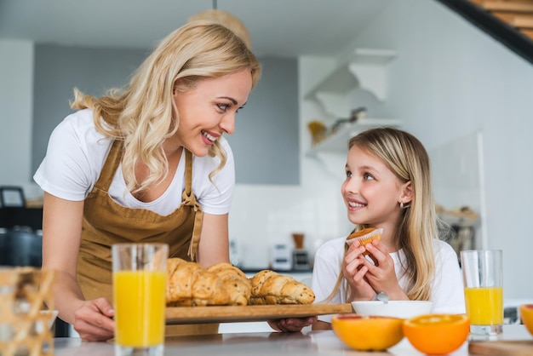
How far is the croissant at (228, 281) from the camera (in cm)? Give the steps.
Edge pixels: (221, 263), (246, 305)
Actual span ~ 8.2 cm
Apparent span = sqrt((246 - 221)**2 + (305 - 263)**2) = 49 px
Focal length ~ 630 px
Depth = focal length * actual span / apparent span = 630 * 8.2 / 49 = 105.4 cm
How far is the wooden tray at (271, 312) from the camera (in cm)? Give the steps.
Edge pixels: (166, 315), (353, 311)
Actual span ~ 29.4 cm
Apparent span = sqrt((353 - 166)**2 + (315 - 311)**2) = 187 px
Depth = focal length * actual span / apparent span = 630 * 29.4 / 187 = 99.0 cm
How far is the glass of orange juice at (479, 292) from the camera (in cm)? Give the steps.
Edge pixels: (481, 249), (483, 335)
Actual span ~ 14.1 cm
Apparent span = sqrt((483 - 481)**2 + (335 - 249)**2) = 86 px
Depth = focal length * actual span / apparent span = 630 * 14.1 / 86 = 103.3 cm
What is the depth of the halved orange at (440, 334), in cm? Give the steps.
Edge pixels: (403, 332), (469, 332)
Actual span ~ 8.6 cm
Apparent span = 469 - 403 = 66 px
Depth = focal length * actual span / apparent span = 630 * 8.6 / 66 = 82.1 cm
